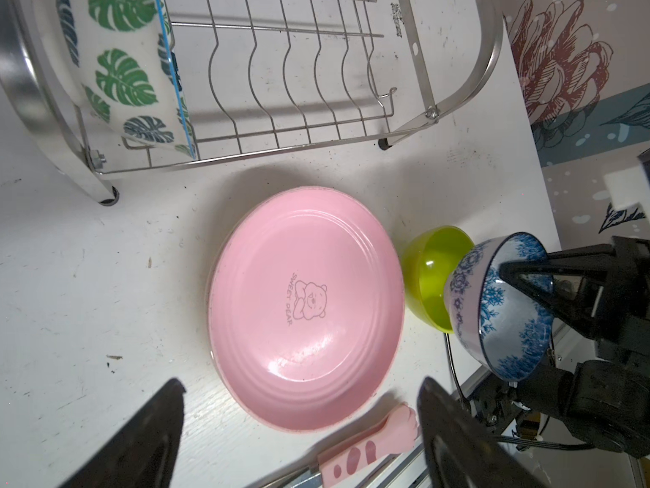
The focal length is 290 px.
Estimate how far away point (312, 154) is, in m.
0.320
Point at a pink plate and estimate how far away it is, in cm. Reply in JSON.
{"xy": [307, 298], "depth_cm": 27.6}
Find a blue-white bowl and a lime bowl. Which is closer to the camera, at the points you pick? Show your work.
Blue-white bowl: pixel (501, 324), depth ≈ 27.5 cm
Lime bowl: pixel (437, 250), depth ≈ 35.1 cm
Comparison: 27.5 < 35.1
Closer to the camera: blue-white bowl
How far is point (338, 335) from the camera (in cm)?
28.9
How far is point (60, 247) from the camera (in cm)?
21.5
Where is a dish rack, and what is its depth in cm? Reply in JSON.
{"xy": [304, 99], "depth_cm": 32.0}
